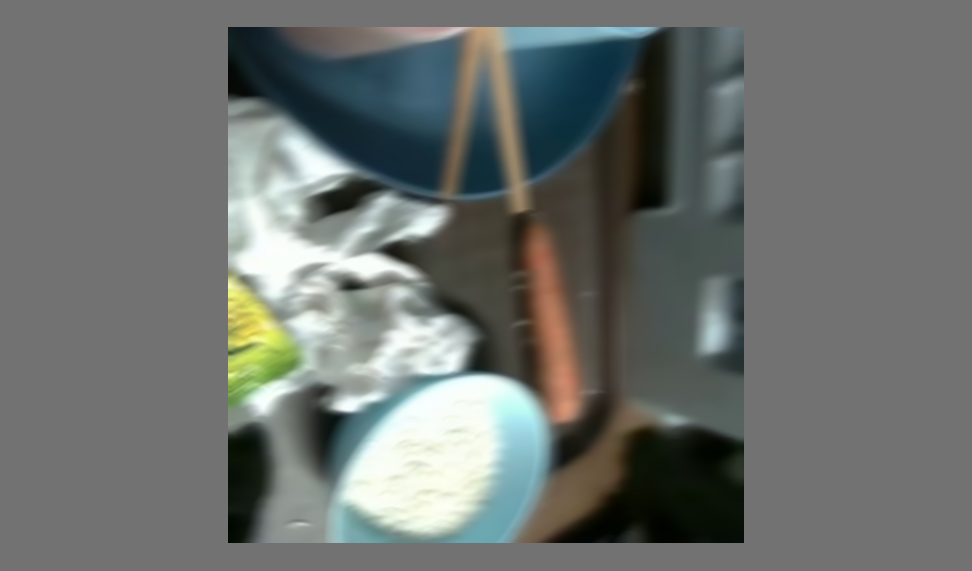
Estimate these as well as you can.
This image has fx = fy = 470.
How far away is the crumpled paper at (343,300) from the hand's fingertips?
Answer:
~12 centimetres.
